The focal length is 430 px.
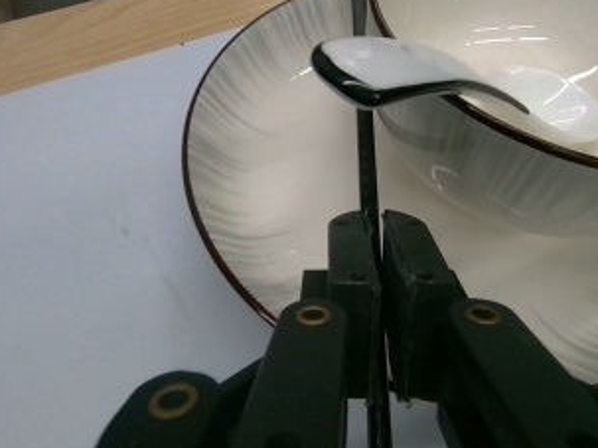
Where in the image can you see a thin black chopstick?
(366,164)

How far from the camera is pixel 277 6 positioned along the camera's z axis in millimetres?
178

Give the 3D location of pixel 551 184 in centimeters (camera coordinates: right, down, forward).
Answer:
(5.5, -0.9, 9.0)

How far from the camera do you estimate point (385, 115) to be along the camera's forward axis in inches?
4.59

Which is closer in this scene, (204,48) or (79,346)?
(79,346)

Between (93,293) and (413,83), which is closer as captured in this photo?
(413,83)

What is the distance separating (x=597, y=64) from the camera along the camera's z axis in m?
0.14

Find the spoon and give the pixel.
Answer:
(385, 70)

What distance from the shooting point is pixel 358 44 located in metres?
0.08

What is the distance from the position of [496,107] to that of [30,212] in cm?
16.9

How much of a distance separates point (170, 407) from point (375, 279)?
0.04 m

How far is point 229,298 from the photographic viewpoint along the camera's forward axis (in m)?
0.15

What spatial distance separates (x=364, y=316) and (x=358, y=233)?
23mm

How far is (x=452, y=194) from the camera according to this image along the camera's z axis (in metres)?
0.12

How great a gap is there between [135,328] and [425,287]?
0.11m

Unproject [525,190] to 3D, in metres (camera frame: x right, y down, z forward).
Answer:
(0.053, -0.008, 0.095)

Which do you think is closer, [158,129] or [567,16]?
[567,16]

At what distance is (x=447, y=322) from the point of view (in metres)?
0.07

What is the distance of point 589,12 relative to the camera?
142 millimetres
